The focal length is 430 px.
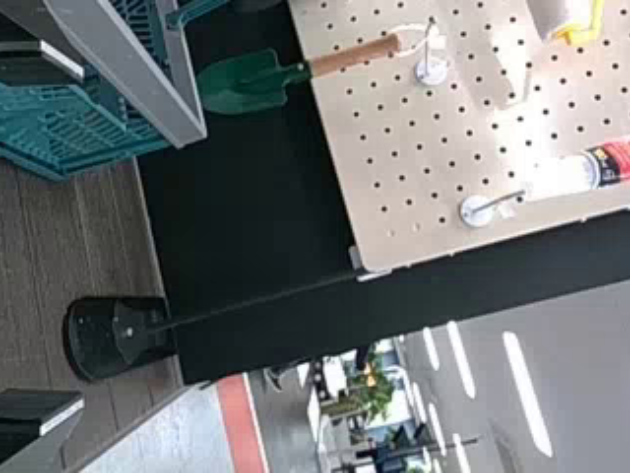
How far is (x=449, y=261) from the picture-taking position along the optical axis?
540mm

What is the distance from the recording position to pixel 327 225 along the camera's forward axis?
0.559 meters

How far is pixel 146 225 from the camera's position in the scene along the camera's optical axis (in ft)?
1.913

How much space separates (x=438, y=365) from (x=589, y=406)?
0.631 meters

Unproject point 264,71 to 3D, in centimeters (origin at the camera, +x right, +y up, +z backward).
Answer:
(-5.1, 16.6, -42.7)

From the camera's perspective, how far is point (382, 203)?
0.493 meters

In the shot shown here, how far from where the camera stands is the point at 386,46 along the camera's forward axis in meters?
0.414

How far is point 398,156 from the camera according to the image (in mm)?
498

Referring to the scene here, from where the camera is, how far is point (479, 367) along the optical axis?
1948 millimetres

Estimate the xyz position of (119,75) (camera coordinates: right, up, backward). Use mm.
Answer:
(-131, 107, -276)

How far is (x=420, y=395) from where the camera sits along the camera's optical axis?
1.990m

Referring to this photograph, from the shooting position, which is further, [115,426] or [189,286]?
[189,286]

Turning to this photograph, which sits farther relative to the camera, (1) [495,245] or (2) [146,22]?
(1) [495,245]

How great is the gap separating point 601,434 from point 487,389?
0.478 m

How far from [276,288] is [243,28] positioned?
352 millimetres

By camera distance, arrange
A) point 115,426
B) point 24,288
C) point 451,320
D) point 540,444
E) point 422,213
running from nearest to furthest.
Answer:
point 24,288, point 115,426, point 422,213, point 451,320, point 540,444

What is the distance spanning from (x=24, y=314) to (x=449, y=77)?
49.6cm

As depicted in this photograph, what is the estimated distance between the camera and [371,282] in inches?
21.44

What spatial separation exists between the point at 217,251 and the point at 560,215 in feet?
1.350

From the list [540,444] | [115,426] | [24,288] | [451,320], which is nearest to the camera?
[24,288]

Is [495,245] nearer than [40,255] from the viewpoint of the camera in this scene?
No

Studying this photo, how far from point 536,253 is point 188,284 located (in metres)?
0.443

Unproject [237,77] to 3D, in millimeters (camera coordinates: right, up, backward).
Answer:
(-79, 161, -427)
